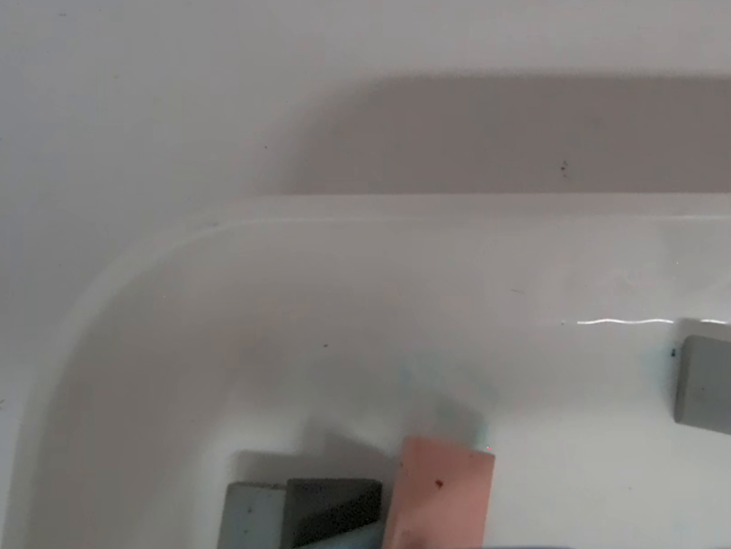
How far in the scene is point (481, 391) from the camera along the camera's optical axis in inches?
6.94

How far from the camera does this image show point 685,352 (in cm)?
16.2

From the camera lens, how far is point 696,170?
7.09 inches

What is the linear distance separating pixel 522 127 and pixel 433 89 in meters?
0.032

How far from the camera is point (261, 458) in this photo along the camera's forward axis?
187mm

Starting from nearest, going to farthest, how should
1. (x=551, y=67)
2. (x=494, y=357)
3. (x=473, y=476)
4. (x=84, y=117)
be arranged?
(x=473, y=476)
(x=494, y=357)
(x=551, y=67)
(x=84, y=117)

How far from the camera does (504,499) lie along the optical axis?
0.555ft

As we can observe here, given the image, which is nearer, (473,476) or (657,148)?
(473,476)

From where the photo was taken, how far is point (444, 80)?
0.205 m

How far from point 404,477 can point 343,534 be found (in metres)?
0.024

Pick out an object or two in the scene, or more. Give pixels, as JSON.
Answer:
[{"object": "storage box", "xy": [567, 265]}]

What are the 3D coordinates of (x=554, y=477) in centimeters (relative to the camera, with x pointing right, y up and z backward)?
(5.6, -5.6, -16.7)

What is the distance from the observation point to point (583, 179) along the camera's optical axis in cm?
18.7

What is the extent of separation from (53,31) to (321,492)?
0.572 ft

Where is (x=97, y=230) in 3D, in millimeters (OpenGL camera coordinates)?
(-82, 12, -218)

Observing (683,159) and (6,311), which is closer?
(683,159)

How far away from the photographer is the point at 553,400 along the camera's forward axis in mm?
172

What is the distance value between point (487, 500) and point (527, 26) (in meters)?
0.145
